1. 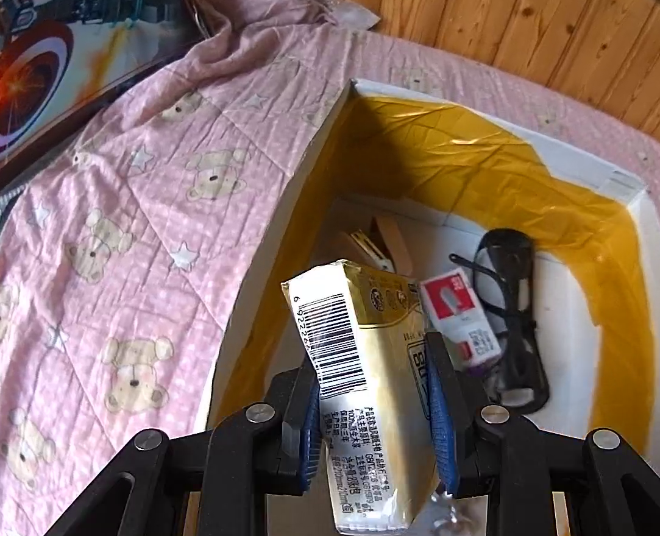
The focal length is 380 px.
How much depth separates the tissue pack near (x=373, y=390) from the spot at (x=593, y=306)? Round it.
Looks like 15 cm.

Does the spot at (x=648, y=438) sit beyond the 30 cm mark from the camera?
nope

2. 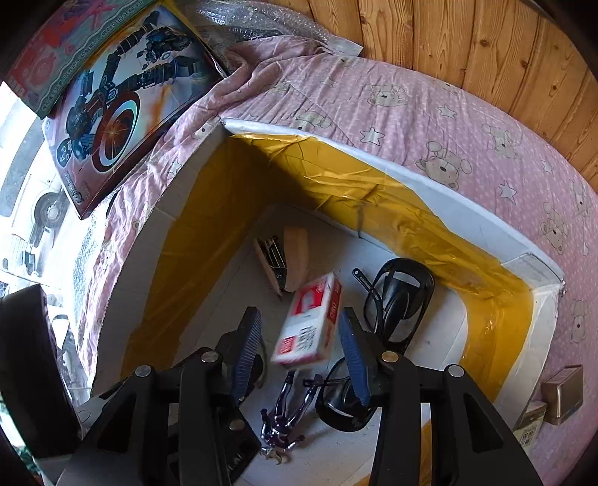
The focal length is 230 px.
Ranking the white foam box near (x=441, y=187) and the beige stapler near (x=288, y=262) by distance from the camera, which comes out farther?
The beige stapler, I'd say.

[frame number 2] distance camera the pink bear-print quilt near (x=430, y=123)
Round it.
It's about 22 cm away.

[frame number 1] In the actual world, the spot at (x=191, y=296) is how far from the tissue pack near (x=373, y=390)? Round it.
I'd say 21 cm.

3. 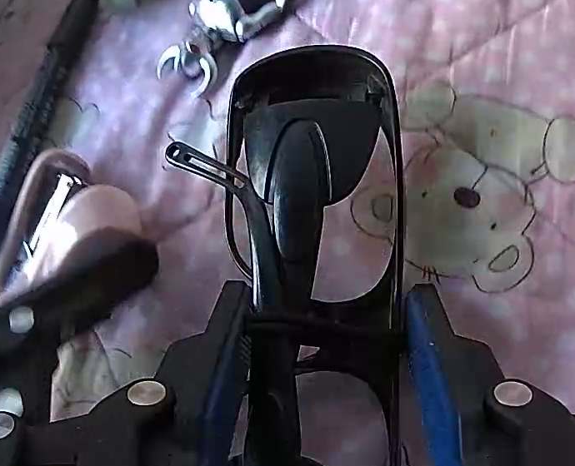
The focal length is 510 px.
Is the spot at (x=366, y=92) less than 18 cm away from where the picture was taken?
yep

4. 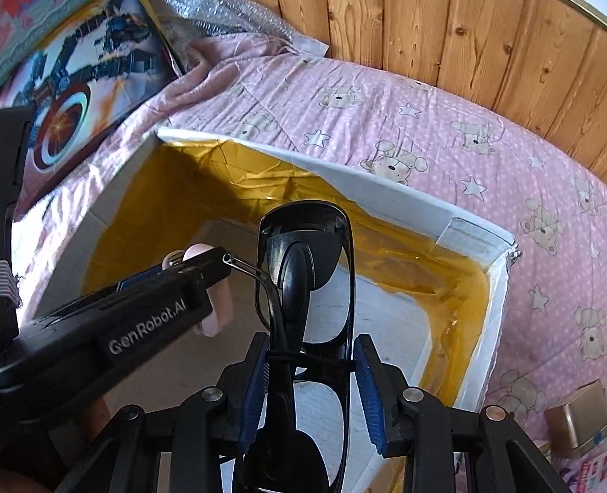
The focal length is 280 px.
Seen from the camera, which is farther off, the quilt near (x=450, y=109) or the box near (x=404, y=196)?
It would be the quilt.

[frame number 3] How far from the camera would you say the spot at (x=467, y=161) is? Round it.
I'd say 13 cm.

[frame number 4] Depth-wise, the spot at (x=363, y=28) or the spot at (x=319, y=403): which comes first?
The spot at (x=319, y=403) is nearer.

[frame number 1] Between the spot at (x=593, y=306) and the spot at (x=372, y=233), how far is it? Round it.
roughly 18 cm

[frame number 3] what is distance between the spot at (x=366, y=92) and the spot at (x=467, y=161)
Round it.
Around 3 cm, point to point.

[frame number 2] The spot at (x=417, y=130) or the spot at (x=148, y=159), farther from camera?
The spot at (x=148, y=159) is more distant.

